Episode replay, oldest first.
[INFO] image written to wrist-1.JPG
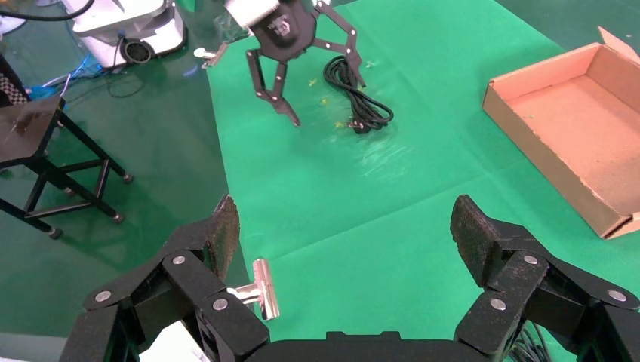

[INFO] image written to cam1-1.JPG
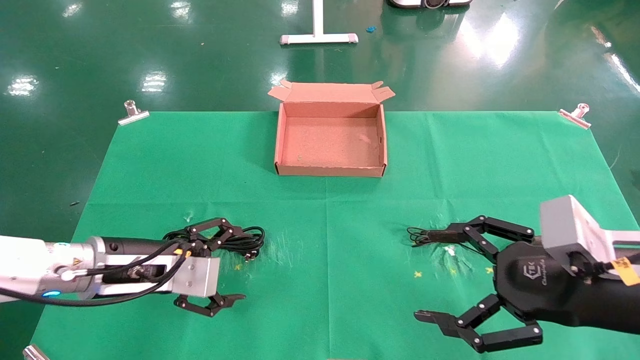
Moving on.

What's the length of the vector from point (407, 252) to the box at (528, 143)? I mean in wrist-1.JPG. About 22.0 centimetres apart.
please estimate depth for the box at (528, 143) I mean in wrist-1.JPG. 43.0 centimetres.
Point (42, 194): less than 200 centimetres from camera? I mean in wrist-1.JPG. Yep
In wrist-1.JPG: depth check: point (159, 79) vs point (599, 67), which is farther Point (159, 79) is the more distant one.
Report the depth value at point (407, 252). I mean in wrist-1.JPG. Its depth is about 39.0 centimetres.
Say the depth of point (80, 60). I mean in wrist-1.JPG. It's about 223.9 centimetres away.
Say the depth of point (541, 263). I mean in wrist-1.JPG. Looks like 9.6 centimetres.
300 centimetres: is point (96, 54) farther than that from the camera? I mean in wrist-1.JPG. Nope
